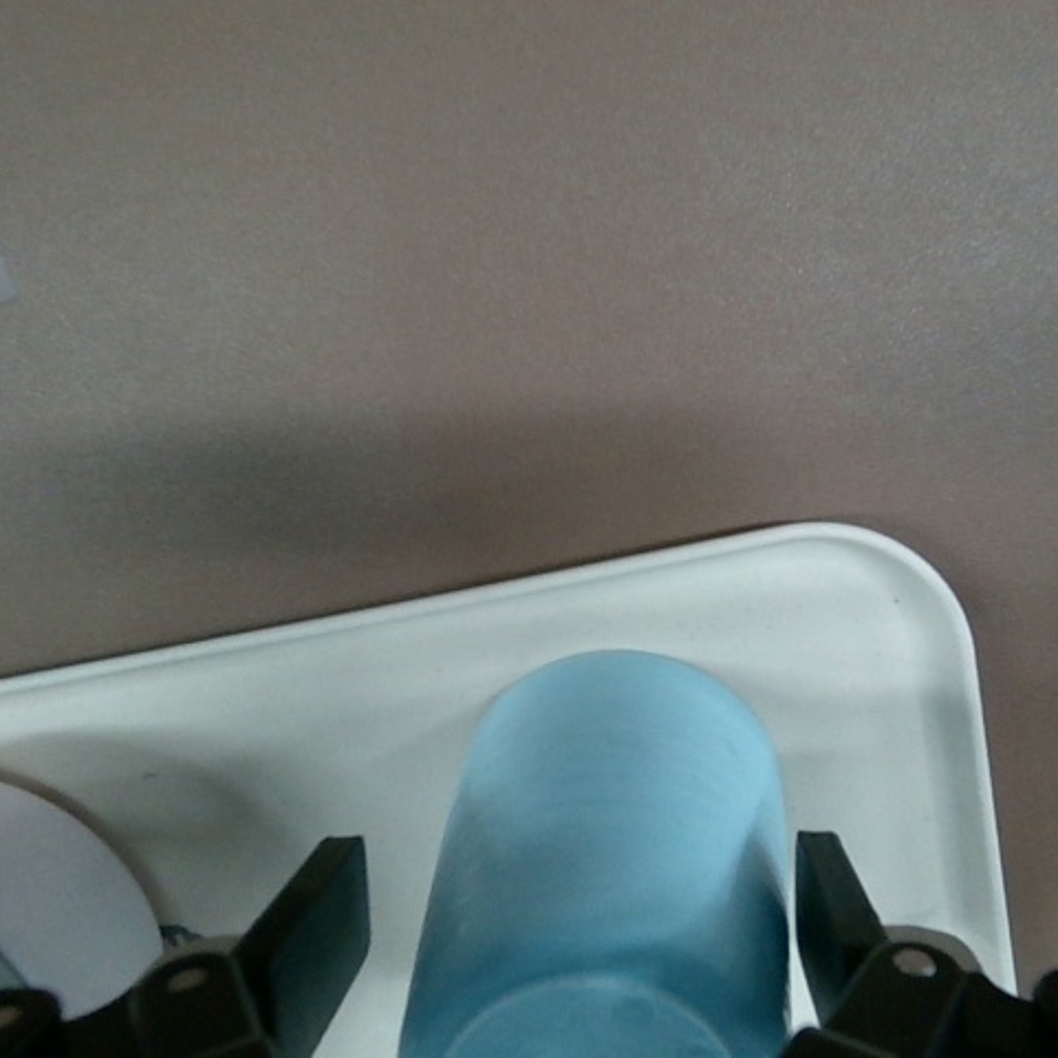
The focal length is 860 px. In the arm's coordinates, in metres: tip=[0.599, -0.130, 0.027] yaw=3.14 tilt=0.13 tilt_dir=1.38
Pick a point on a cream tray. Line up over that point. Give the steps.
Cream tray: pixel (893, 640)
Where the gripper would land: (595, 777)
Gap right in the picture: about 0.067 m
Gap up in the picture: about 0.032 m
Picture right, in the arm's axes = (cos(yaw), sin(yaw)) = (cos(3.14), sin(3.14)) = (-1.000, 0.002)
Picture up, in the arm's axes = (-sin(yaw), cos(yaw)) = (-0.002, -1.000)
Move = gap right * picture right + gap up * picture up = 0.067 * (-1.000, 0.002) + 0.032 * (-0.002, -1.000) = (-0.067, -0.032) m
New position = tip + move = (0.599, -0.130) + (-0.067, -0.032) = (0.532, -0.162) m
Length of the move = sqrt((-0.067)^2 + (-0.032)^2) = 0.074 m
Lined up before moving (within 0.02 m)? 0.074 >= 0.02, so no
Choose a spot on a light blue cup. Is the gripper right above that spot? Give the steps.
Light blue cup: pixel (620, 847)
Where the gripper would land: (595, 777)
Gap right in the picture: about 0.010 m
Gap up in the picture: about 0.026 m (measured parallel to the ground, though from here the point appears below the landing spot)
Picture right, in the arm's axes = (cos(yaw), sin(yaw)) = (cos(3.14), sin(3.14)) = (-1.000, 0.002)
Picture up, in the arm's axes = (-sin(yaw), cos(yaw)) = (-0.002, -1.000)
Move = gap right * picture right + gap up * picture up = 0.010 * (-1.000, 0.002) + 0.026 * (-0.002, -1.000) = (-0.010, -0.026) m
New position = tip + move = (0.599, -0.130) + (-0.010, -0.026) = (0.589, -0.156) m
Length of the move = sqrt((-0.010)^2 + (-0.026)^2) = 0.028 m
Lined up (within 0.02 m)? 0.028 >= 0.02, so no
